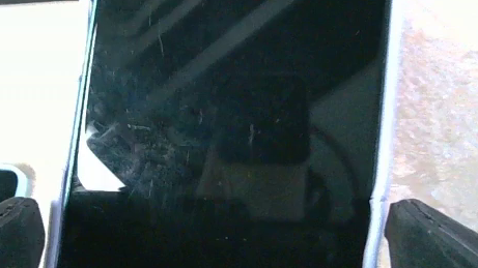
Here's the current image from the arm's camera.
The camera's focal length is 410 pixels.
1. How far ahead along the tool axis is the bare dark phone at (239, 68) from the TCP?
Around 0.5 inches
